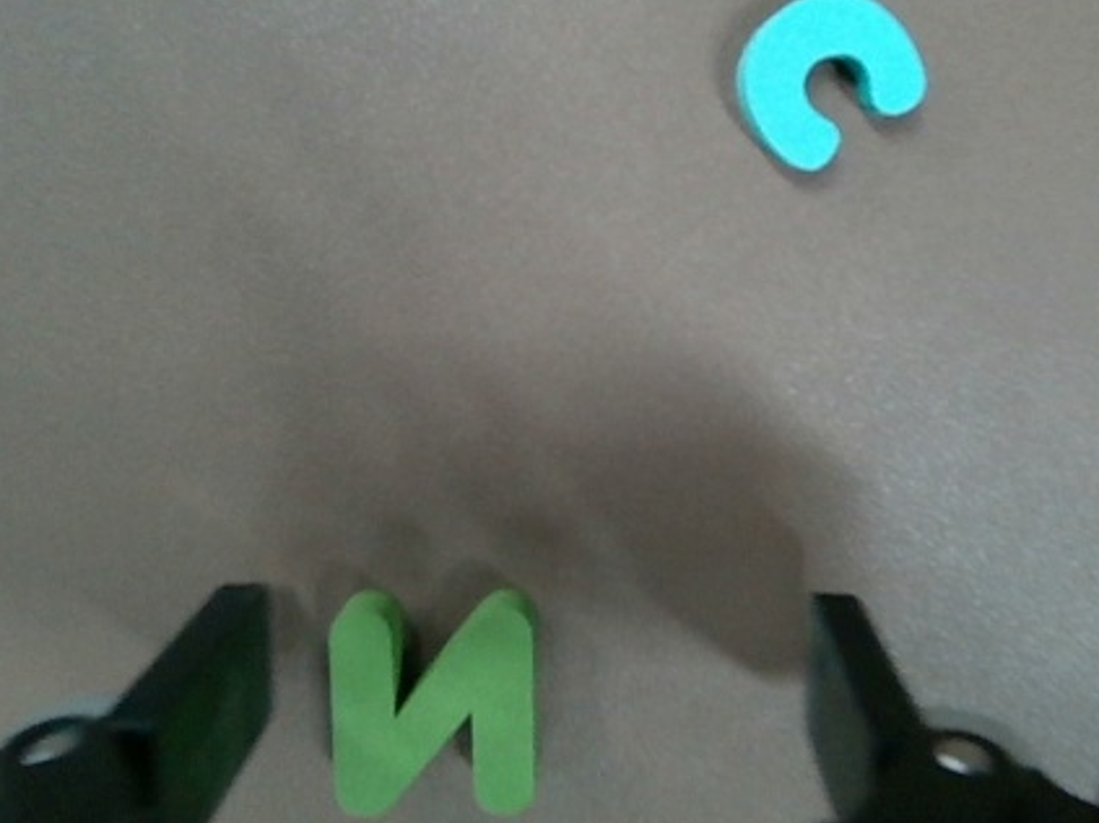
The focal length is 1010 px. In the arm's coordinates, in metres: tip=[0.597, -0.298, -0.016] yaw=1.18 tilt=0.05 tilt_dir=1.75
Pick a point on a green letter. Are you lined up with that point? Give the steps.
Green letter: pixel (391, 725)
Spot straight below the gripper: (539, 648)
Offset right in the picture ≈ -0.022 m
Offset up in the picture ≈ -0.005 m
Picture right, in the arm's axes = (cos(yaw), sin(yaw)) = (cos(1.18), sin(1.18)) = (0.381, 0.925)
Picture up, in the arm's axes = (-sin(yaw), cos(yaw)) = (-0.925, 0.381)
Move = offset right × picture right + offset up × picture up = -0.022 × (0.381, 0.925) + (-0.005) × (-0.925, 0.381) = (-0.004, -0.022) m
New position = tip + move = (0.597, -0.298) + (-0.004, -0.022) = (0.593, -0.320) m
Length of the move = √((-0.004)² + (-0.022)²) = 0.022 m
Lined up (within 0.02 m)? 0.022 ≥ 0.02, so no
